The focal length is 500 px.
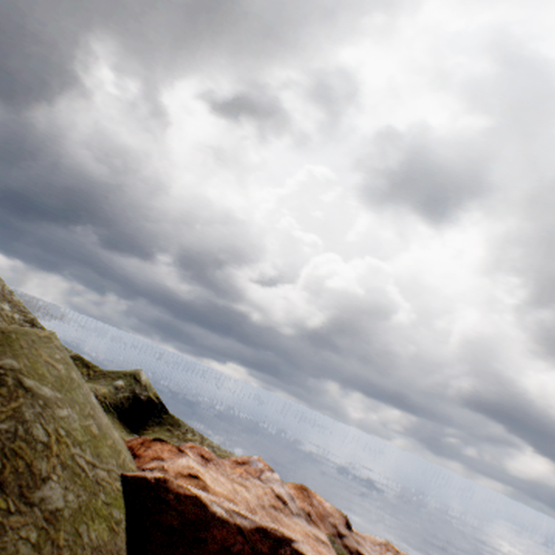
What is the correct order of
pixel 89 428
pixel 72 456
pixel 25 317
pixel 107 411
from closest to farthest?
pixel 72 456 < pixel 89 428 < pixel 107 411 < pixel 25 317

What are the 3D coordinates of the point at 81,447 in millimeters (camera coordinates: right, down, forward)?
(-10129, 8467, 25444)

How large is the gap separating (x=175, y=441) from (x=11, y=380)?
22.9m

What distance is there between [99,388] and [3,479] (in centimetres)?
2447

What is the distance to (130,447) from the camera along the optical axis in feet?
108

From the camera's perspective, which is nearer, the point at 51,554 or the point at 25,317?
the point at 51,554

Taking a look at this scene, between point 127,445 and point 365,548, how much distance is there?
23.6 meters

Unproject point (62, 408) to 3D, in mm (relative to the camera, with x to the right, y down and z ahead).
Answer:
(-11395, 6729, 25862)

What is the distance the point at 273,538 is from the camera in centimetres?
2686

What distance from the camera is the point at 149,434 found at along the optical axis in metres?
44.4

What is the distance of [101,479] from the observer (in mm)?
25470

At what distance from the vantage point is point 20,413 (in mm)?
23075

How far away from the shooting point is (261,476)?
126 feet

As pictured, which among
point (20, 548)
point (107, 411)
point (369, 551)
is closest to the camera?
point (20, 548)

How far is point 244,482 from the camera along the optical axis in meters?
36.0

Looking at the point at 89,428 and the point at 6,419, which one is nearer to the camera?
the point at 6,419

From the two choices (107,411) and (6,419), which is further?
(107,411)

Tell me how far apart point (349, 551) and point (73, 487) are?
27.2 m

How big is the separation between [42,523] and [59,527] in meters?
0.80

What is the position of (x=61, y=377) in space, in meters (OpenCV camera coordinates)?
(-12.48, 5.58, 27.92)

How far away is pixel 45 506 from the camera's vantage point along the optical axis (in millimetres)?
21416

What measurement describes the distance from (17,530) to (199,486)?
10993mm

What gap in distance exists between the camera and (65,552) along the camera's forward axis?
20959mm
